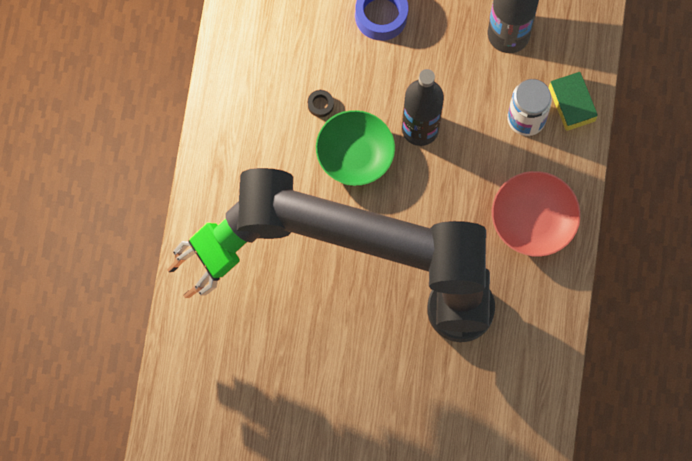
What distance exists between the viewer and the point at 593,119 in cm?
431.0

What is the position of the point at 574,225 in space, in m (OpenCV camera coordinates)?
(0.450, -0.011, 4.238)

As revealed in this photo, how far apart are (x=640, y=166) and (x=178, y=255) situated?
1.564m

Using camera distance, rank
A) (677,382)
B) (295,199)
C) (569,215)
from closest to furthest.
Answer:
(295,199), (569,215), (677,382)

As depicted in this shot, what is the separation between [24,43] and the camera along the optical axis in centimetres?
532.8

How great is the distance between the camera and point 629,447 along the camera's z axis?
199.23 inches

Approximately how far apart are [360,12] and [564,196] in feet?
1.817

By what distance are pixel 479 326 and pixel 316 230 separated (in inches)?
15.90

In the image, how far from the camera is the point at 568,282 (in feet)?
13.907

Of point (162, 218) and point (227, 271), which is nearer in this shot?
point (227, 271)

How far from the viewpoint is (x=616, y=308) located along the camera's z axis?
202.89 inches

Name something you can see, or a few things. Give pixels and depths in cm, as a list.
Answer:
- bowl (535,213): 427.3 cm

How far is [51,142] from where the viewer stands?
5258 millimetres

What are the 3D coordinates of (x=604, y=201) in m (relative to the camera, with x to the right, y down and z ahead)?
(0.627, -0.071, 5.227)

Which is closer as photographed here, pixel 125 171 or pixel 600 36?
pixel 600 36

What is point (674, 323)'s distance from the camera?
514.5cm

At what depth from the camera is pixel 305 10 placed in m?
4.393

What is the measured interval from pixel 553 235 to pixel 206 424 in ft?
2.550
